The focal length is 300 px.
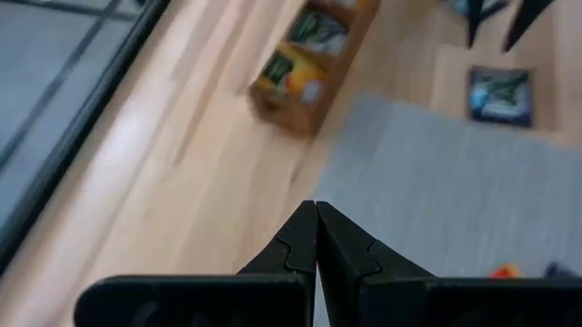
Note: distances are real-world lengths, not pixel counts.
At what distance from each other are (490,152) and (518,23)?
0.421ft

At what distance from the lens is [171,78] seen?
1.345 ft

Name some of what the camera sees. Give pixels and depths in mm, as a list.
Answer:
- long brown wooden tray (305, 64): 341 mm

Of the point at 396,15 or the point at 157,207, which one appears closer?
the point at 157,207

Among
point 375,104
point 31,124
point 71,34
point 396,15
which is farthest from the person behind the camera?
point 71,34

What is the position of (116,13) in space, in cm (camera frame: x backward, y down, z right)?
(-180.7, -95.1, -109.4)

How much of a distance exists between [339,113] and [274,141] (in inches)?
3.42

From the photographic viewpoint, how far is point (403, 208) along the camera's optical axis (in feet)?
1.004

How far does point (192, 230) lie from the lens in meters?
0.323

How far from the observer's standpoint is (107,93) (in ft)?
1.306

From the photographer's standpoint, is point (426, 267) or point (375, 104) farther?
point (375, 104)

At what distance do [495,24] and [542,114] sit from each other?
0.141m

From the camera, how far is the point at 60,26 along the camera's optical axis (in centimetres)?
181.4

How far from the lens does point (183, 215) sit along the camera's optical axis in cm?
33.1

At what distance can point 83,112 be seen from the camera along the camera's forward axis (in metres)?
0.380

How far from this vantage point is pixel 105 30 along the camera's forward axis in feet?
5.773

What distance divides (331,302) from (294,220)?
0.025 m

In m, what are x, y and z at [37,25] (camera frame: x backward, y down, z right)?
(-1.838, -0.885, -1.609)
